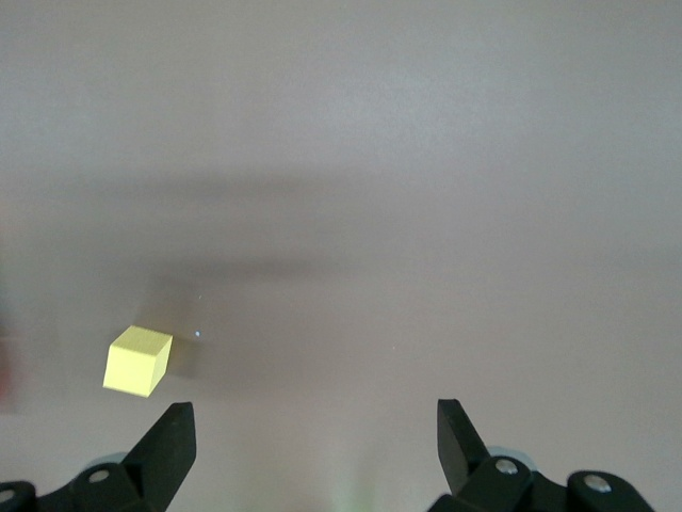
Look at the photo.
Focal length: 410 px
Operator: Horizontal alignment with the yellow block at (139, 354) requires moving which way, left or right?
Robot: Left.
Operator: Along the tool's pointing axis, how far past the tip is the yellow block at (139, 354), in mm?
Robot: Around 354 mm.
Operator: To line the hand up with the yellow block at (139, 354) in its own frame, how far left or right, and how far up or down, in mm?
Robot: Left 248 mm, down 106 mm.
